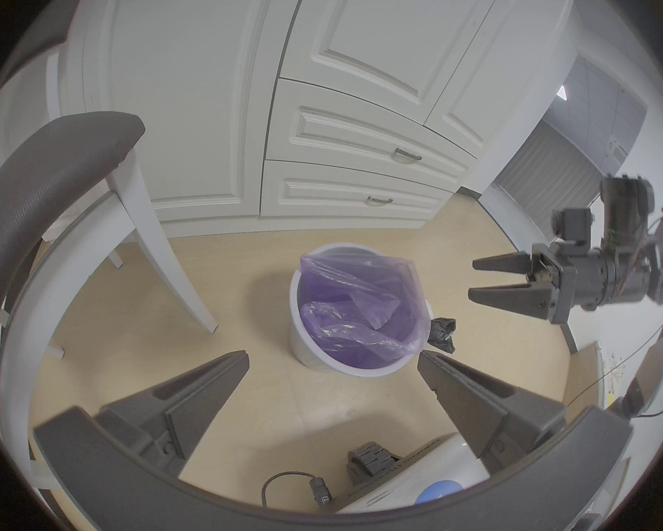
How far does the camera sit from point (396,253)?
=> 75.9 cm
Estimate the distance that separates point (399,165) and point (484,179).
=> 191.5 cm
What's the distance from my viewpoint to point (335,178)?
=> 50.7 cm
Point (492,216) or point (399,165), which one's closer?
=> point (399,165)
